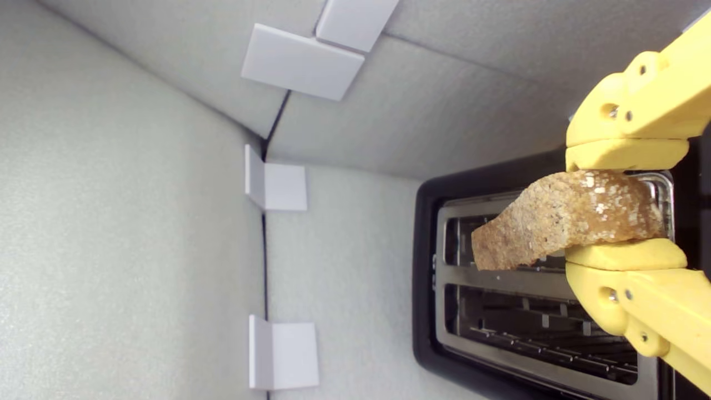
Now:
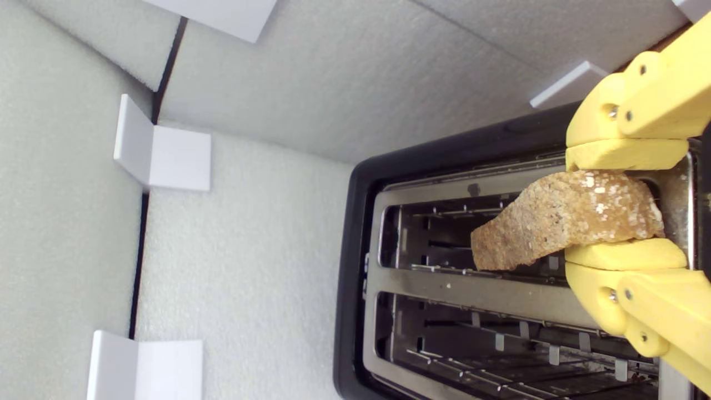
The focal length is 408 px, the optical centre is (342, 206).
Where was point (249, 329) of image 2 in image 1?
[345, 314]
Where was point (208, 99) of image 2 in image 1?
[303, 140]
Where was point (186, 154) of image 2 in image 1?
[288, 183]
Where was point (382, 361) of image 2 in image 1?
[451, 335]
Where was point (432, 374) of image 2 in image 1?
[490, 342]
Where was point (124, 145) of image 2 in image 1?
[250, 182]
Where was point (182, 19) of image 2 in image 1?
[288, 90]
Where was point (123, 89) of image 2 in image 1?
[245, 141]
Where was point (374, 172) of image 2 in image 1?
[435, 191]
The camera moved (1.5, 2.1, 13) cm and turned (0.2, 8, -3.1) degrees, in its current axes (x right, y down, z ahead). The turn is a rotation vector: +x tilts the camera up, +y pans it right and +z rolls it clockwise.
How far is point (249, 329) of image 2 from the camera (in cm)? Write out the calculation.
In image 1: (345, 314)
Lens distortion: small
With the camera's turn undone = (345, 314) rotated by (-0.2, -8, 3.1) degrees = (282, 315)
Shift in x = 282 - 249 = 33 px
Pixels from centre = 282 - 342 = -60 px
Depth = (focal length · move right - pixels from centre · move ahead) / shift = (408 · 1.5 - (-60) · 13) / 33 = (612 - (-780)) / 33 = 1392 / 33 = 42.2 cm
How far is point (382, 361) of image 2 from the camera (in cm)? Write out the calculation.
In image 1: (451, 335)
Lens distortion: small
With the camera's turn undone = (451, 335) rotated by (-0.2, -8, 3.1) degrees = (385, 337)
Shift in y = 337 - 361 = -24 px
Pixels from centre = 337 - 206 = 131 px
Depth = (focal length · move down - pixels from centre · move ahead) / shift = (408 · 2.1 - 131 · 13) / (-24) = (856.8 - 1703) / (-24) = -846.2 / (-24) = 35.3 cm
